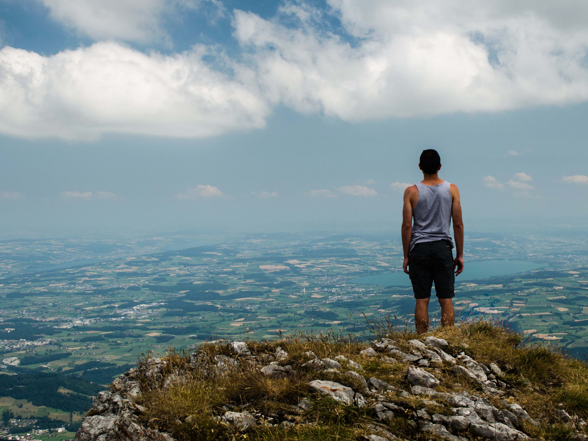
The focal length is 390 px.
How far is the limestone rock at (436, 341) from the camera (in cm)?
637.1
